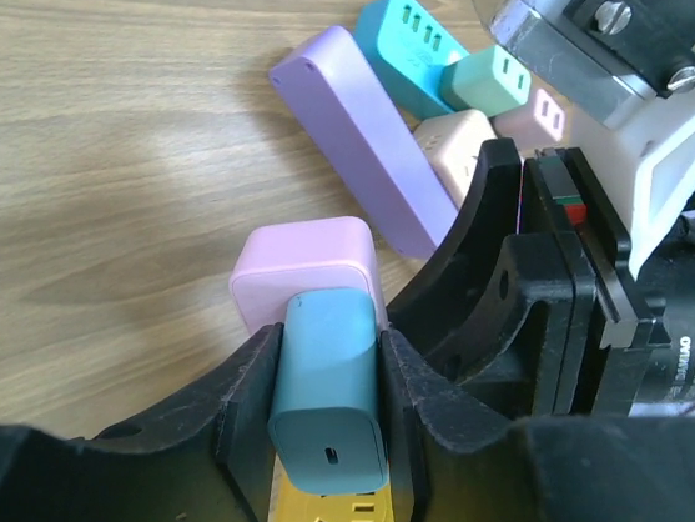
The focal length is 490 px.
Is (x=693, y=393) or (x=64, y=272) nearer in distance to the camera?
(x=693, y=393)

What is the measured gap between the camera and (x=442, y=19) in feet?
1.263

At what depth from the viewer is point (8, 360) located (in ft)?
0.733

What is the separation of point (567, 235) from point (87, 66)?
23.2 centimetres

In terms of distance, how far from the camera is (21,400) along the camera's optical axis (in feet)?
0.746

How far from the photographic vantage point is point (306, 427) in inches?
4.48

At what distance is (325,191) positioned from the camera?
1.073 ft

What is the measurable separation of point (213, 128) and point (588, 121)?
0.674ft

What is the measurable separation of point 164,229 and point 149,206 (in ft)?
0.046

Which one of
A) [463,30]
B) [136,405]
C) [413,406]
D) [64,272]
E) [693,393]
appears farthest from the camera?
[463,30]

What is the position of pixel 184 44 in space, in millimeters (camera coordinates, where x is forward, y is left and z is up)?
(266, 88, 116)

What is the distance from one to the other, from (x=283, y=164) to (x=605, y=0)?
232mm

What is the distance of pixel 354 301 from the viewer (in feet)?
0.448

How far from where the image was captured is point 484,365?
127 mm

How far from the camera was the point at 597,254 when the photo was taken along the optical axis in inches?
4.65

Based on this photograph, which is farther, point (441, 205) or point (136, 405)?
point (441, 205)

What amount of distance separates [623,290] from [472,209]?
2.43 inches

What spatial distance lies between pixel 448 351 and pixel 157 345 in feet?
0.594

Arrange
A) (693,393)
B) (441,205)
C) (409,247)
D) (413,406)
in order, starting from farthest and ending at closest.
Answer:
(409,247) → (441,205) → (693,393) → (413,406)

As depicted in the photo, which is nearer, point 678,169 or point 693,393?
point 678,169

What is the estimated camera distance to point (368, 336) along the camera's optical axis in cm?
12.9

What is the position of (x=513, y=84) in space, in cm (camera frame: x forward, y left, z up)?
(32.0, -10.8, 11.5)

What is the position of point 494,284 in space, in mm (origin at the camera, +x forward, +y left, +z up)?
(126, -38, -6)
